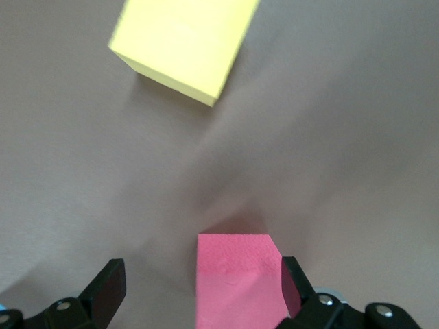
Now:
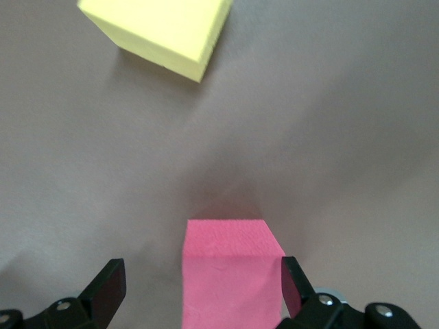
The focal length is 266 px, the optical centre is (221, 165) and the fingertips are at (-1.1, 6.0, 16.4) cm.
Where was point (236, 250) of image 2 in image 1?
[245, 266]
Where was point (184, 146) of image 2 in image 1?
[195, 165]
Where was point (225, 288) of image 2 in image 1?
[235, 301]
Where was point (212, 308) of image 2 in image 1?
[223, 319]
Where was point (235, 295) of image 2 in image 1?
[244, 307]
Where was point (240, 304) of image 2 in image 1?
[249, 317]
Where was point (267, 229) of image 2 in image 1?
[273, 245]
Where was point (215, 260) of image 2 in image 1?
[227, 275]
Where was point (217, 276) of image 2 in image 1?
[229, 291]
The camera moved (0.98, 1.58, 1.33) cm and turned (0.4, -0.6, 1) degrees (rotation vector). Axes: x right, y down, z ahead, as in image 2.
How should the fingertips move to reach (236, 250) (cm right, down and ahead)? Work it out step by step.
Same point in image 1: (245, 266)
Lens distortion: small
Without the rotation = (245, 266) rotated by (-0.4, 0.6, -1) degrees = (250, 268)
Disparity in y = 268 − 250 = 18 px
Pixels from centre = 268 − 165 = 103 px
Depth = (focal length × move down − pixels from centre × move ahead) ÷ disparity = (266 × 1.58 − 103 × 1.33) ÷ 18 = (420.28 − 136.99) ÷ 18 = 283.29 ÷ 18 = 15.7 cm
Right of the camera = (x − centre x) × depth ÷ focal length = (236 − 221) × 15.7 ÷ 266 = 0.9 cm
Down from the camera = (y − centre y) × depth ÷ focal length = (250 − 165) × 15.7 ÷ 266 = 5.0 cm
Offset = (right, down, depth) − fingertips = (0.9, 5.0, 15.7) − (-1.1, 6.0, 16.4) = (2.0, -1.0, -0.7) cm
Is that point where the fingertips would close? yes
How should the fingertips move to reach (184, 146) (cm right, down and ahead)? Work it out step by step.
Same point in image 1: (195, 165)
Lens distortion: small
Without the rotation = (195, 165) rotated by (-0.4, 0.6, -1) degrees = (198, 167)
Disparity in y = 167 − 146 = 21 px
Pixels from centre = 167 − 165 = 2 px
Depth = (focal length × move down − pixels from centre × move ahead) ÷ disparity = (266 × 1.58 − 2 × 1.33) ÷ 21 = (420.28 − 2.66) ÷ 21 = 417.62 ÷ 21 = 19.9 cm
Right of the camera = (x − centre x) × depth ÷ focal length = (184 − 221) × 19.9 ÷ 266 = -2.8 cm
Down from the camera = (y − centre y) × depth ÷ focal length = (146 − 165) × 19.9 ÷ 266 = -1.4 cm
Offset = (right, down, depth) − fingertips = (-2.8, -1.4, 19.9) − (-1.1, 6.0, 16.4) = (-1.7, -7.4, 3.5) cm
Is that point where the fingertips would close? no
